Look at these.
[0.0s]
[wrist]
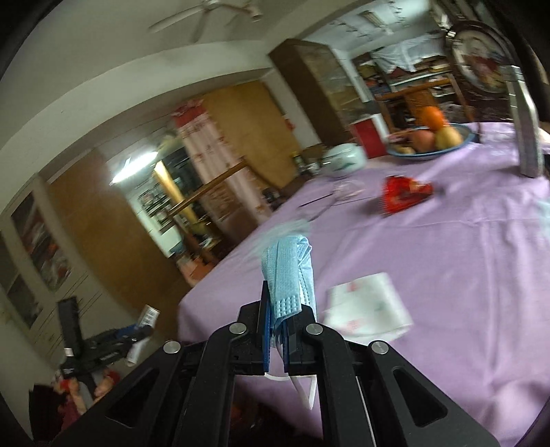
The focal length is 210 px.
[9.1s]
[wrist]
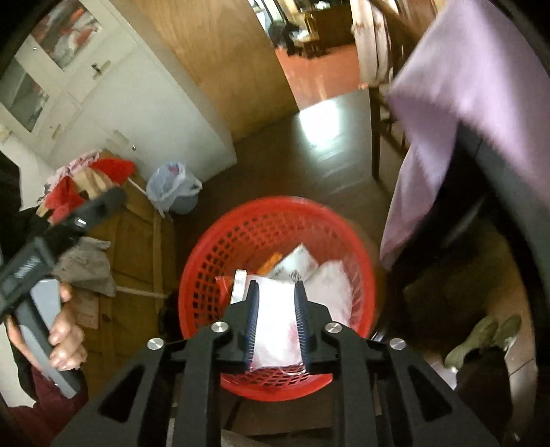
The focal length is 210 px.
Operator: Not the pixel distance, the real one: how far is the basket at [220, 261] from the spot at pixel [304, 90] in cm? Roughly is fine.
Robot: 192 cm
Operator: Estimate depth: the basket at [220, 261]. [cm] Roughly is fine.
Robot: 26 cm
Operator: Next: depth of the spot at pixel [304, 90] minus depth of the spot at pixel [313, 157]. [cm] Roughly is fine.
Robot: 58 cm
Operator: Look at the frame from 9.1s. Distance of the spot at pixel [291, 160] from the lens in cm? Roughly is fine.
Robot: 106 cm
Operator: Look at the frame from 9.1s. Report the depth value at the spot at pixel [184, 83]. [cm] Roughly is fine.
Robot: 76 cm
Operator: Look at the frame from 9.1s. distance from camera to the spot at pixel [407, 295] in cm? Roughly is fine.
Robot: 62 cm
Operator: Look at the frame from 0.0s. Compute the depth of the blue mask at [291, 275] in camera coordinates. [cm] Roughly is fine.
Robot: 11 cm
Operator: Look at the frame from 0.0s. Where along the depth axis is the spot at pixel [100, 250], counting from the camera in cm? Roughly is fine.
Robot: 123 cm
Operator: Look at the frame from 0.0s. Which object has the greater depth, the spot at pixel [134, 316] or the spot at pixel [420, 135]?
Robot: the spot at pixel [134, 316]
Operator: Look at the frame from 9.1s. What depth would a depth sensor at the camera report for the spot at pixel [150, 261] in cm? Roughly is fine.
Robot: 81 cm
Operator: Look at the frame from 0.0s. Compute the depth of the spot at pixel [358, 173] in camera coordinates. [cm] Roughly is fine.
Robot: 59 cm
